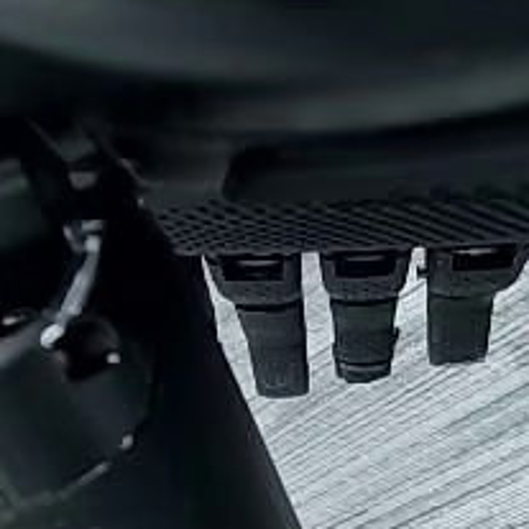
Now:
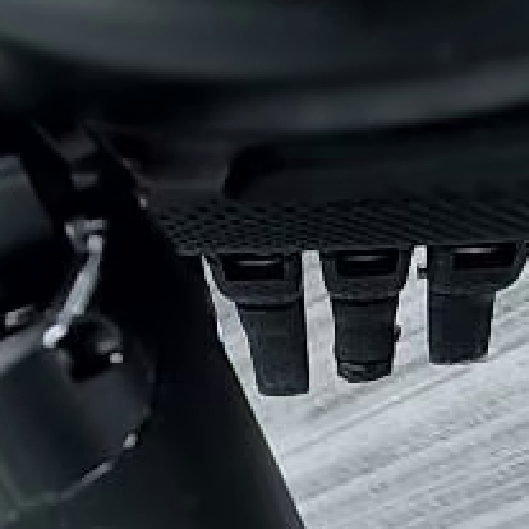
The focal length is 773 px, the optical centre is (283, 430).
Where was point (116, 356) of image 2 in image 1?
on the gripper
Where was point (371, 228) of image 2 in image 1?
on the gripper
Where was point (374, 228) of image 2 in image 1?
on the gripper
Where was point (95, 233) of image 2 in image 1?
on the gripper
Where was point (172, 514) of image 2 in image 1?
on the gripper
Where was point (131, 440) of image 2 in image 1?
on the gripper
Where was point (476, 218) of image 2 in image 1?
on the gripper
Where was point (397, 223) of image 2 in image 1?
on the gripper
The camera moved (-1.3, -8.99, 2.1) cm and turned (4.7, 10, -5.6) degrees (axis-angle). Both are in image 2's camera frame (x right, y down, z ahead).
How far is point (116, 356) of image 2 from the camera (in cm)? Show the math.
Same point in image 1: it moves with the camera, so can't triangulate
Depth ~ 5.9 cm
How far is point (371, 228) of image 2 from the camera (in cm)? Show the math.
Same point in image 1: it moves with the camera, so can't triangulate
Depth ~ 7.9 cm
